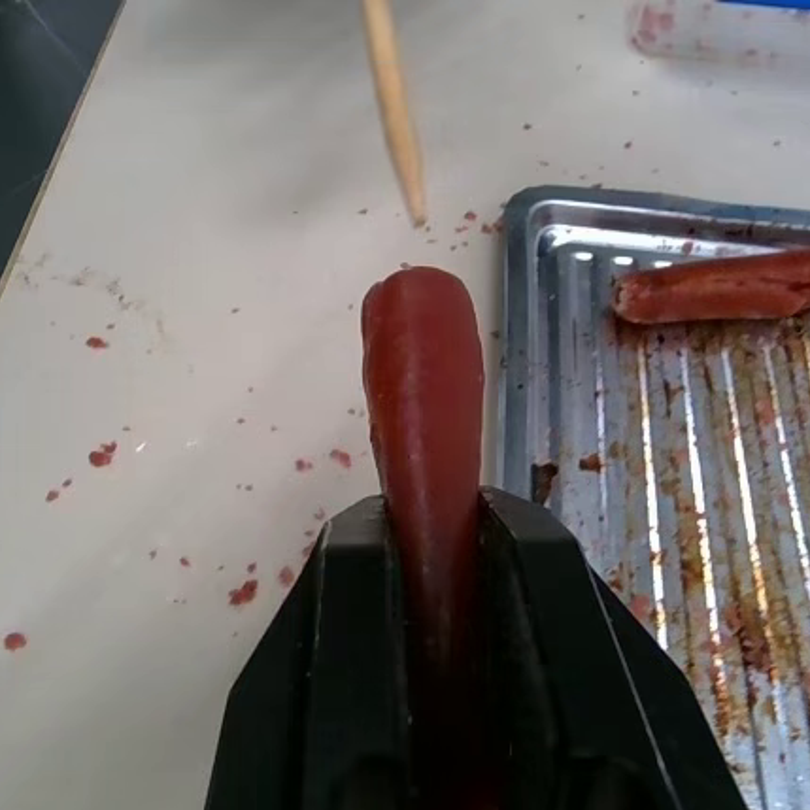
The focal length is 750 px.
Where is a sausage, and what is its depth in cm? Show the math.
Location: (778, 284)
Edge pixels: (763, 255), (770, 317)
Size in pixels = √((770 - 763)² + (317 - 255)²) = 62 px
Actual size ≈ 1.7 cm
Depth = focal length · actual size / size in pixels = 750 · 1.7 / 62 = 20.6 cm
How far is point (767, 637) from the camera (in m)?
0.174
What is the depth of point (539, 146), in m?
0.254
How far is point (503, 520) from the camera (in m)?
0.083
